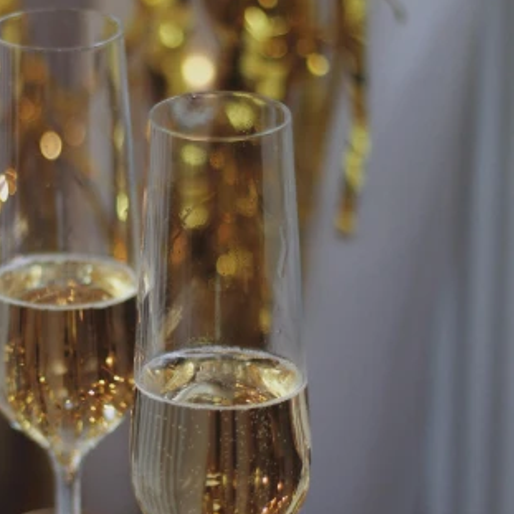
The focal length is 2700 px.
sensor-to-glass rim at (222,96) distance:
833 millimeters
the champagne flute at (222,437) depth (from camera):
811 millimeters
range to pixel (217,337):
816 millimeters
